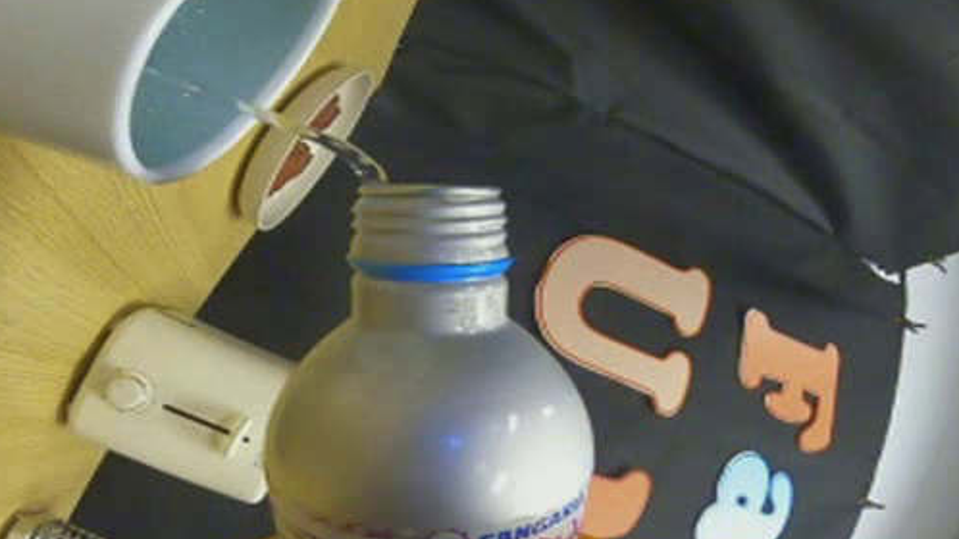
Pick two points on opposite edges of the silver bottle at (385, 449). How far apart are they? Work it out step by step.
Real span ≈ 5.9 cm
Edges: (270, 427), (586, 489)
Apparent span = √((586 - 270)² + (489 - 427)²) = 322 px
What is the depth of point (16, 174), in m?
0.213
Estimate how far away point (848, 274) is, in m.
1.038
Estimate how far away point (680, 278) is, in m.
0.943
